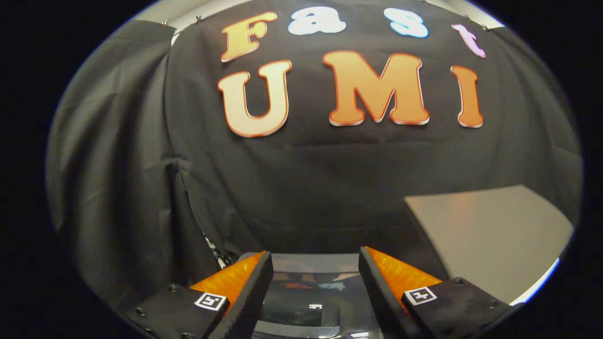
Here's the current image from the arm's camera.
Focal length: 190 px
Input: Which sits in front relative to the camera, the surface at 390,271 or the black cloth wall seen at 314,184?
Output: the surface at 390,271
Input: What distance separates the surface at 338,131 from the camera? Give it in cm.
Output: 54.5 cm
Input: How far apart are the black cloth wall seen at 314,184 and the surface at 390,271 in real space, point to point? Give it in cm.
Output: 49.8 cm
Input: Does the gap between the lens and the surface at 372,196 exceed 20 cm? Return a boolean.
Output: true
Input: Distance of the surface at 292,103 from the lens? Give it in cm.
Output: 54.9 cm
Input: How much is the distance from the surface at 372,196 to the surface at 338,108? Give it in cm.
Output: 33.9 cm
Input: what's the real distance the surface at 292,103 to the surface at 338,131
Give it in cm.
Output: 17.6 cm
